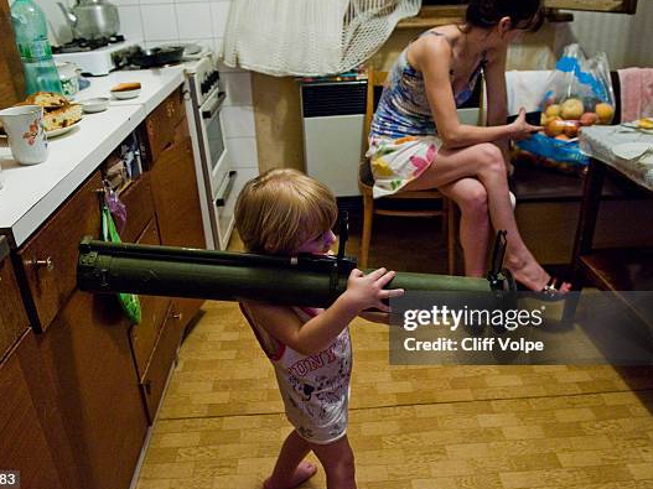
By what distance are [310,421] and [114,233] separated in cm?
58

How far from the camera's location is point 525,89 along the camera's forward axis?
7.52ft

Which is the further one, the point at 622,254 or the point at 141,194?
the point at 622,254

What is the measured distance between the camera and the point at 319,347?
0.91 metres

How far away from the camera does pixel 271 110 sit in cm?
272

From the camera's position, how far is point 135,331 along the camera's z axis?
4.58ft

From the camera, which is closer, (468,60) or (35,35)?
(35,35)

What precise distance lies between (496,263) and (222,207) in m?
1.64

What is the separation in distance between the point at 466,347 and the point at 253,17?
5.37 feet

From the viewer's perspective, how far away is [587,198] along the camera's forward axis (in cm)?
183

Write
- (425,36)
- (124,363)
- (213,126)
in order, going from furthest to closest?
(213,126) > (425,36) > (124,363)

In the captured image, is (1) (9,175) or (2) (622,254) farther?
(2) (622,254)

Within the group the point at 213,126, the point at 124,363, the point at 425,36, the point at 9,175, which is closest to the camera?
the point at 9,175

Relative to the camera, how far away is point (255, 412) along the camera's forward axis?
5.51 feet

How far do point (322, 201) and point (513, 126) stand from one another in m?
1.20

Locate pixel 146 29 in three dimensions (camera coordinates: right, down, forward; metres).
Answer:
(-0.83, -1.00, 2.56)

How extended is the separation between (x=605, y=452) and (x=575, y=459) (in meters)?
0.09

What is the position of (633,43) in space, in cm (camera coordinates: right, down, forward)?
(140, -92, 255)

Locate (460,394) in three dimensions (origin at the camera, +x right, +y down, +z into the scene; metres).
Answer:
(0.42, 0.47, 1.73)

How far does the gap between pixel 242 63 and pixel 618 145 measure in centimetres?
158

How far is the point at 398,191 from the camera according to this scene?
1.96 meters

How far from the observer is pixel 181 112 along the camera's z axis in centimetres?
195

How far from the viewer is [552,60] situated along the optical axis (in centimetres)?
260
